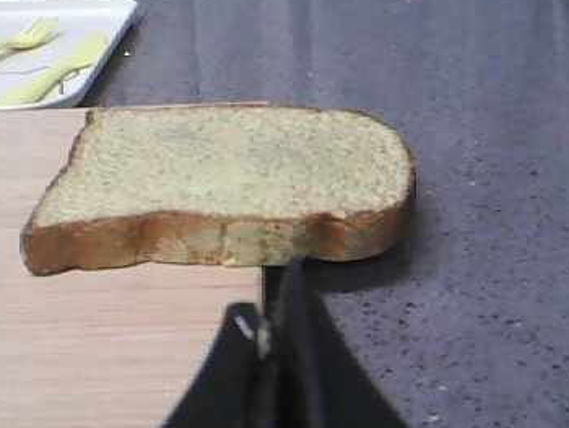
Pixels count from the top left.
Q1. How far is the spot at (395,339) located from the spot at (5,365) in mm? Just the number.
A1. 123

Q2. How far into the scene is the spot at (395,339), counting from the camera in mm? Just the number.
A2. 273

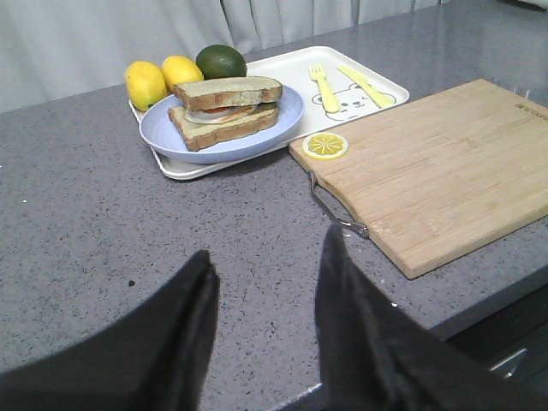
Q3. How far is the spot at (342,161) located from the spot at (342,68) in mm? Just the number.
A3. 290

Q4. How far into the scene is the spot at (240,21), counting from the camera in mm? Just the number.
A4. 791

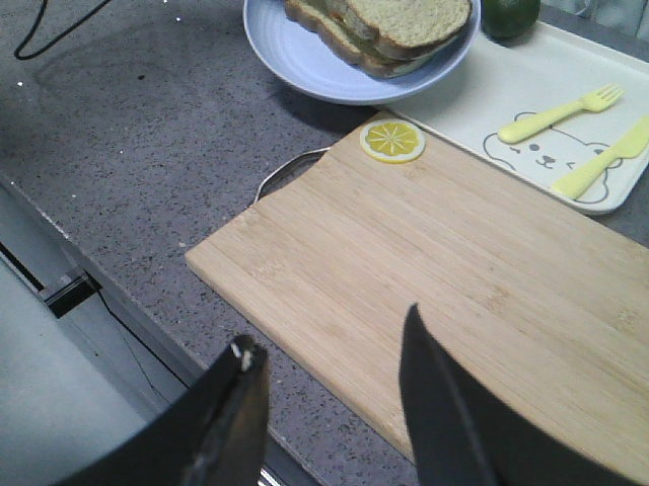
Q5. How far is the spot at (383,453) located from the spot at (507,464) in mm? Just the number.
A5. 249

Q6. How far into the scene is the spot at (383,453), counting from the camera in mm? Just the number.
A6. 293

